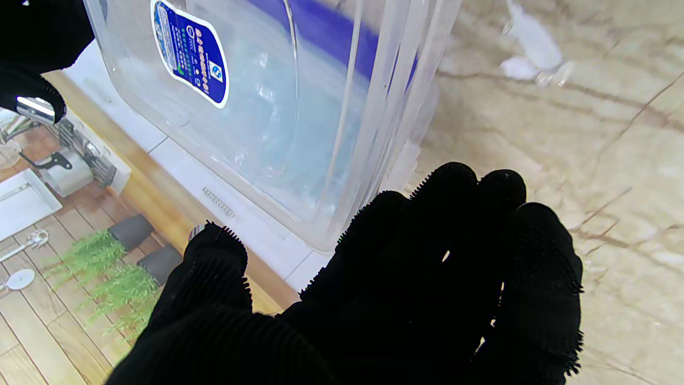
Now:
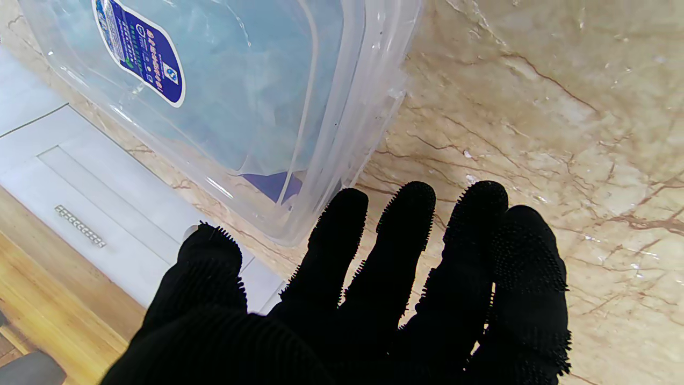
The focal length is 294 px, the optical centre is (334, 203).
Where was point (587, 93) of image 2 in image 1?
[539, 156]
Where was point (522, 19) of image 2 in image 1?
[495, 112]
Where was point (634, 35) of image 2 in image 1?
[560, 130]
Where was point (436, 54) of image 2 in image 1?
[448, 122]
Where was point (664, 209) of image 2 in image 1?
[599, 229]
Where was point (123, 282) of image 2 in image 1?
[248, 241]
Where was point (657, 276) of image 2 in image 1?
[605, 270]
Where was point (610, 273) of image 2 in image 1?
hidden
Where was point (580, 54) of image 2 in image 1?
[531, 135]
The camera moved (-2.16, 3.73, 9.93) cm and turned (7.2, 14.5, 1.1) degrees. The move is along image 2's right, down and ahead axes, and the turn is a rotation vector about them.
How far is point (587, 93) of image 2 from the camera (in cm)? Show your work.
Match in image 1: (539, 156)
Lens distortion: small
Corrected for the turn = (539, 156) rotated by (-7.2, -14.5, -1.1) degrees = (441, 194)
Shift in x = 441 - 587 = -146 px
Pixels from centre = 441 - 334 = 107 px
Depth = (focal length × move right - pixels from centre × move ahead) / shift = (294 × (-2.16) - 107 × 9.93) / (-146) = (-635.04 - 1062.51) / (-146) = -1697.55 / (-146) = 11.6 cm
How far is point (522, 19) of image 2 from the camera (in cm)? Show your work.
Match in image 1: (495, 112)
Lens distortion: small
Corrected for the turn = (495, 112) rotated by (-7.2, -14.5, -1.1) degrees = (404, 156)
Shift in y = 156 - 19 = 137 px
Pixels from centre = 156 - 203 = -47 px
Depth = (focal length × move down - pixels from centre × move ahead) / shift = (294 × 3.73 - (-47) × 9.93) / 137 = (1096.62 - (-466.71)) / 137 = 1563.33 / 137 = 11.4 cm
